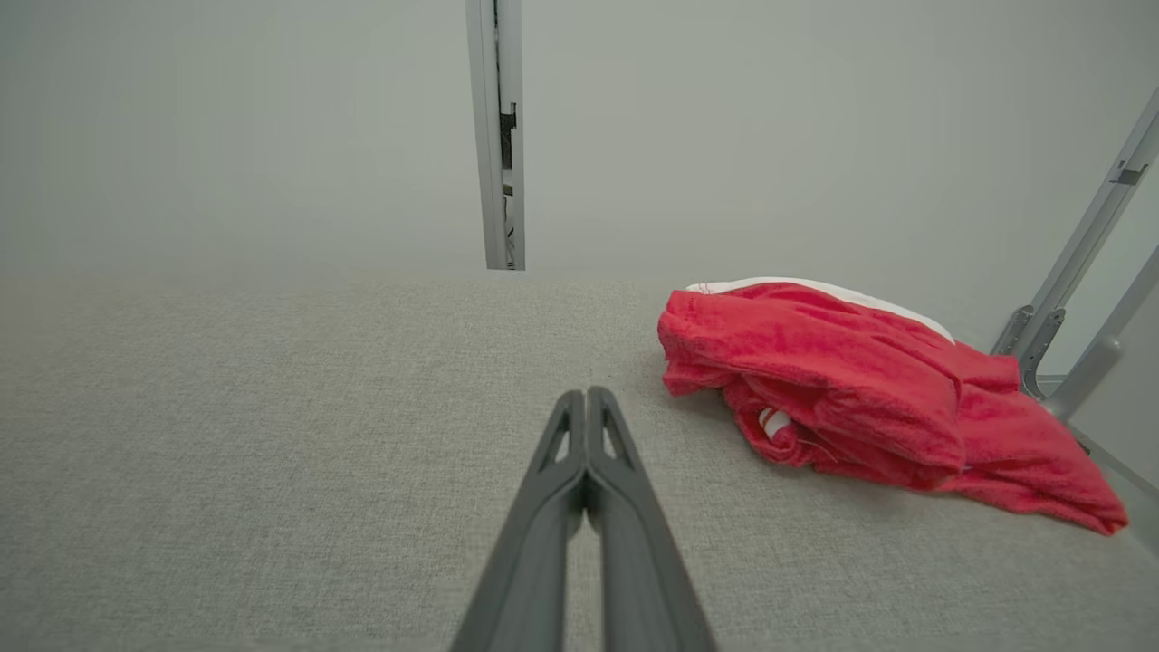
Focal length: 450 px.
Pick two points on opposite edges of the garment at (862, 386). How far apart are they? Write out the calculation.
Physical size ≈ 25.4 cm
Opposite edges: (659, 342), (1069, 431)
Size in the image = √((1069 − 659)² + (431 − 342)²) = 420 px
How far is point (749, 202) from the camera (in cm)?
73.7
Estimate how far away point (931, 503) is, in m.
0.236
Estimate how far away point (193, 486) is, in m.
0.207
